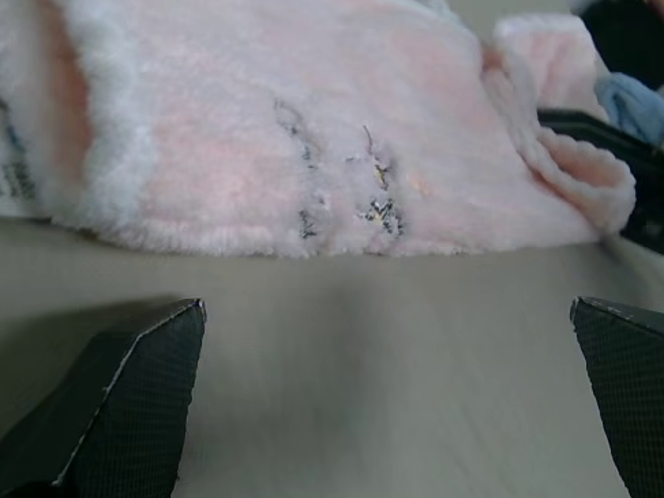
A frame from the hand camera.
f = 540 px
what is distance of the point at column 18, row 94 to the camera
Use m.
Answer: 0.096m
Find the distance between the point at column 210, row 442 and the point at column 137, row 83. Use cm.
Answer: 6.7cm
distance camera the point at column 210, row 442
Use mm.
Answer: 94mm
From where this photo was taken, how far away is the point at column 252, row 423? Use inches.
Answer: 4.0in
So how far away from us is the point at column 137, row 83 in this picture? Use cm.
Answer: 10.0cm
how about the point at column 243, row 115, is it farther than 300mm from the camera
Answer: No
